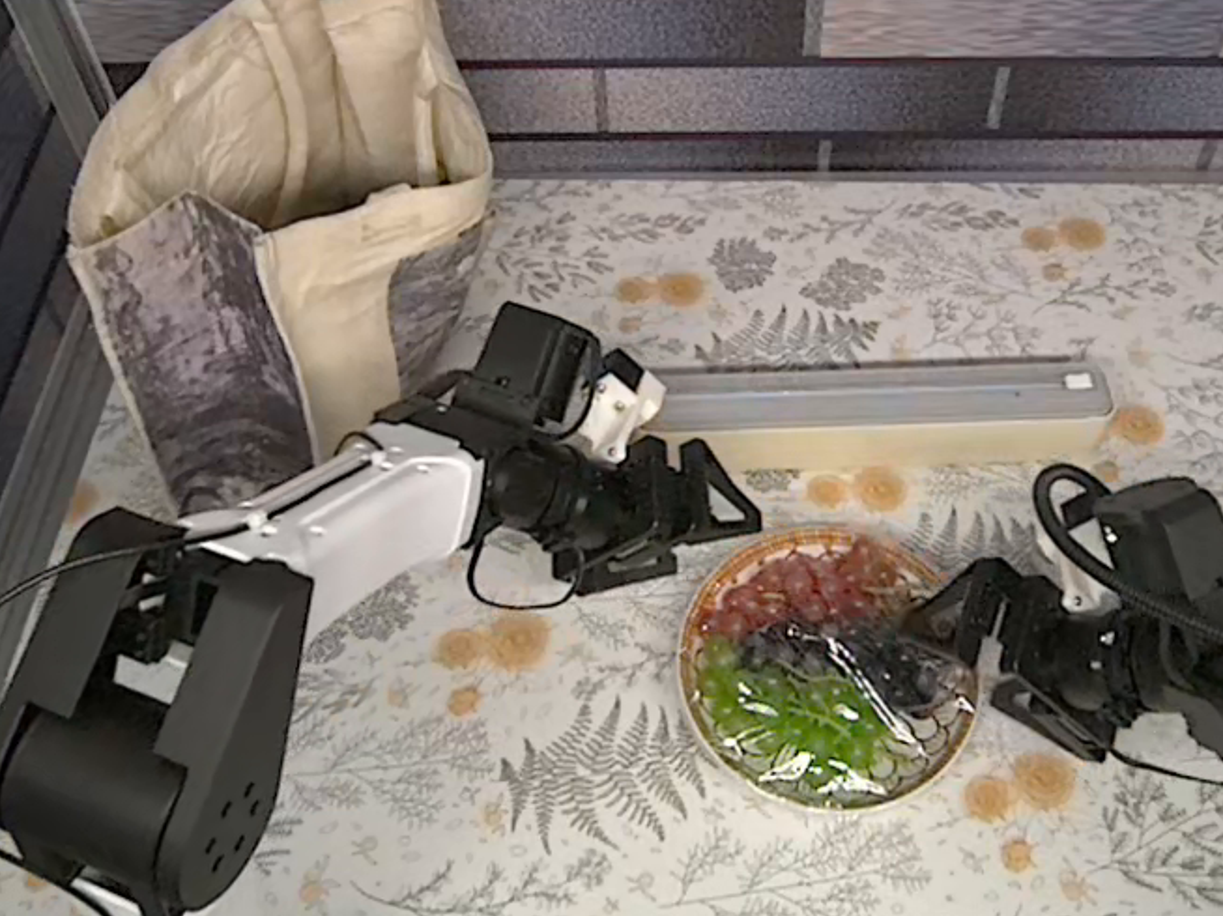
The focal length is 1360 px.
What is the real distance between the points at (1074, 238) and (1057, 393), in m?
0.224
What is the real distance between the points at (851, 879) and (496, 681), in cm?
27.0
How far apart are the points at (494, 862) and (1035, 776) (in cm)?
35.5
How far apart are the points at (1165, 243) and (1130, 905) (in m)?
0.572
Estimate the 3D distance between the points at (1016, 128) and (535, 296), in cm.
46.2
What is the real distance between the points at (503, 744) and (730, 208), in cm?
51.9
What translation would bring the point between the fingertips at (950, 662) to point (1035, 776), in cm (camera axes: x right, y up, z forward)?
5.7, -7.7, 0.8
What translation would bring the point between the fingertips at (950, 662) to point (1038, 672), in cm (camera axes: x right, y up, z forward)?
3.4, 2.0, -9.7
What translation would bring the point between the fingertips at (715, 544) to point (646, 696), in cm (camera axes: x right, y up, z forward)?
-4.7, -10.7, 1.7
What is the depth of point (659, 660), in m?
0.942
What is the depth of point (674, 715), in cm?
91.0
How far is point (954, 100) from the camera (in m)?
1.214
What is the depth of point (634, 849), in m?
0.865
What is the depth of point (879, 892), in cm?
84.8
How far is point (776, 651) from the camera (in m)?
0.898
